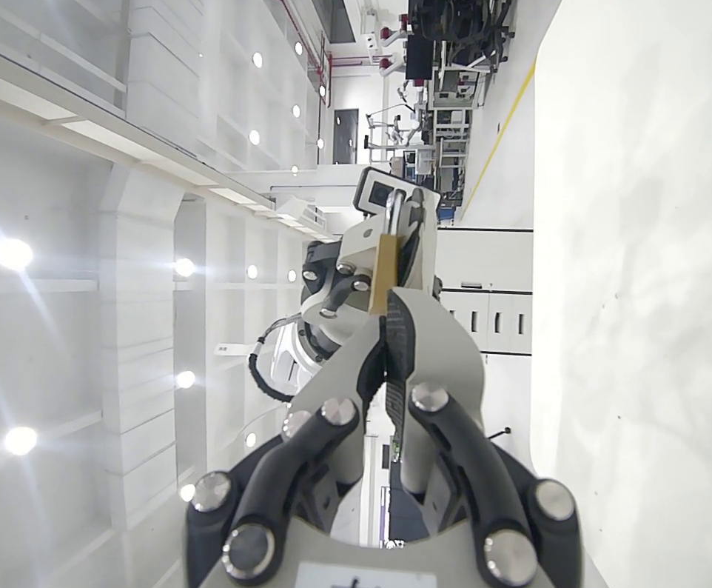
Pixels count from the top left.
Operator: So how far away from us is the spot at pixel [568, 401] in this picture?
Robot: 37.7 centimeters.
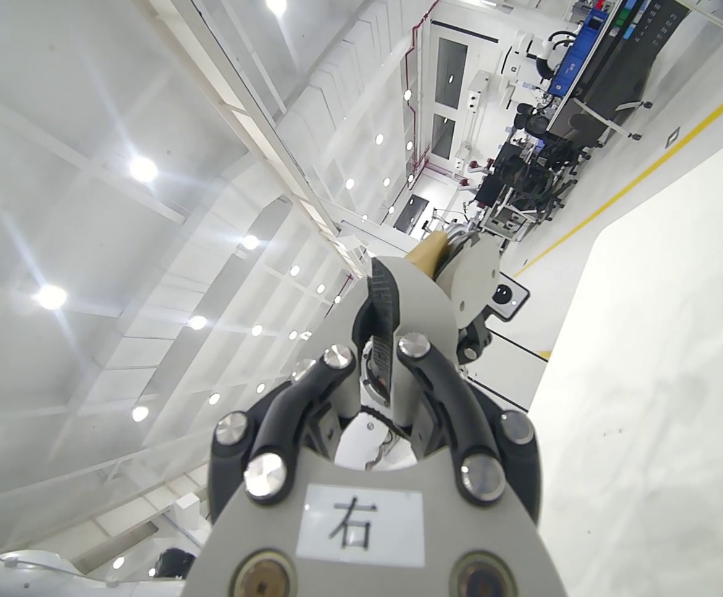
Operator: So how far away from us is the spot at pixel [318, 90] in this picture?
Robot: 342.2 centimeters.
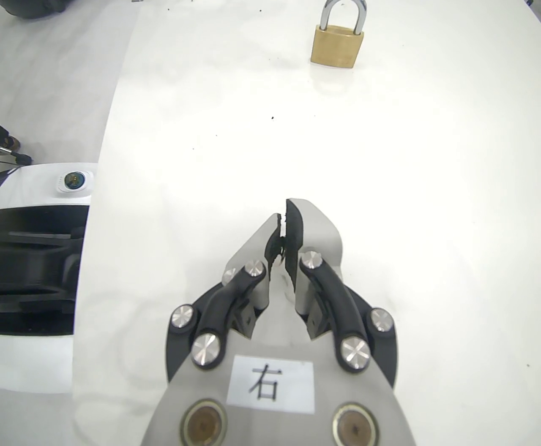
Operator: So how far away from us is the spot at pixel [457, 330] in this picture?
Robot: 12.8 centimeters.
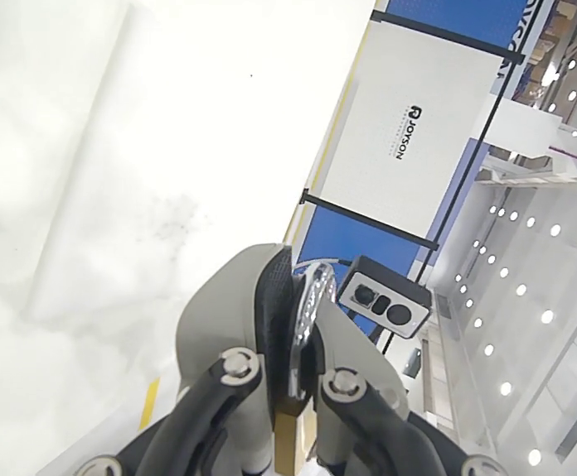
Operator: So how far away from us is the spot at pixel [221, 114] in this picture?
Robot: 37.1 centimeters.
